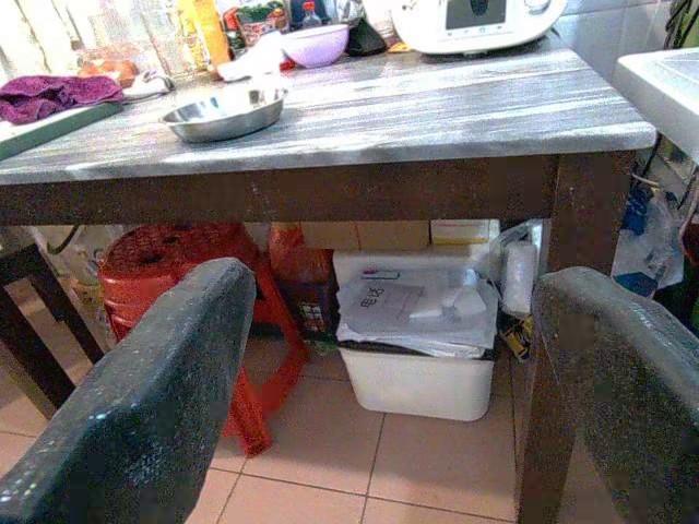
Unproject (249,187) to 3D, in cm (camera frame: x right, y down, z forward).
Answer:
(-11.4, -7.7, 50.5)

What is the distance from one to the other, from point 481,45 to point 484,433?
750 millimetres

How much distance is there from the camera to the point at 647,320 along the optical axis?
7.2 cm

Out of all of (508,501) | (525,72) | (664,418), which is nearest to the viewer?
(664,418)

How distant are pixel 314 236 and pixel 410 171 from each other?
0.667 m

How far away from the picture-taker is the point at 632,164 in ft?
1.230

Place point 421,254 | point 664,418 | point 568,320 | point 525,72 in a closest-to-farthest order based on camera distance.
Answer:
point 664,418 < point 568,320 < point 525,72 < point 421,254

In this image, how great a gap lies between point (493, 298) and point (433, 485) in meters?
0.387

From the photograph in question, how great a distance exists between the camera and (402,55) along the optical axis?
84.0 centimetres

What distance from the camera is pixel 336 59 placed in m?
0.890

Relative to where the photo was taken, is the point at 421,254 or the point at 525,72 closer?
the point at 525,72

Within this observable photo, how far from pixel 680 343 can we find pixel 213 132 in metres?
0.495

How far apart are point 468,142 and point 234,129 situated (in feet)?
0.855

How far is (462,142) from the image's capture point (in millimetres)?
387

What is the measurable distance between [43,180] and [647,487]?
2.132 ft

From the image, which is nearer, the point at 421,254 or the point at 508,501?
the point at 508,501

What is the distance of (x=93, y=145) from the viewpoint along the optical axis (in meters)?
0.605

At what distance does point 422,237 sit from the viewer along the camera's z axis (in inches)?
40.29

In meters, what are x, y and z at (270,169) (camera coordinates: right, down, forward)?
(-0.086, -0.092, 0.480)

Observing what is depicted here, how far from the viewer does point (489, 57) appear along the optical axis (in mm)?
693

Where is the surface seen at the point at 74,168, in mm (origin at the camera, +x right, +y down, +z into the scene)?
(-325, -102, 522)

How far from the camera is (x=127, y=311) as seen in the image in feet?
2.719

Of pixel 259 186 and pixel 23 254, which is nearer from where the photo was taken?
pixel 259 186
